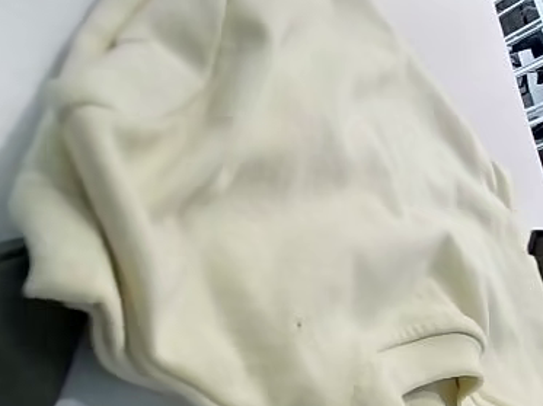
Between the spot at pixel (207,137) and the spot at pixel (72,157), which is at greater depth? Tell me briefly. Probably the spot at pixel (207,137).
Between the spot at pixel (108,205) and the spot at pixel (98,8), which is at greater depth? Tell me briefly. Probably the spot at pixel (98,8).
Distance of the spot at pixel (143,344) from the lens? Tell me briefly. 7.7 cm.
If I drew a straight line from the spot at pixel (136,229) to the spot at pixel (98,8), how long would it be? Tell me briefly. My estimate is 6.2 cm.
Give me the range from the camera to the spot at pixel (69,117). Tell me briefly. Approximately 7.9 cm.
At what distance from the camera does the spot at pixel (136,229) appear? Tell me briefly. Roughly 7.6 cm from the viewpoint.
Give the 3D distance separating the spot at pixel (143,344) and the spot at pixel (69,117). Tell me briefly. 4.0 cm
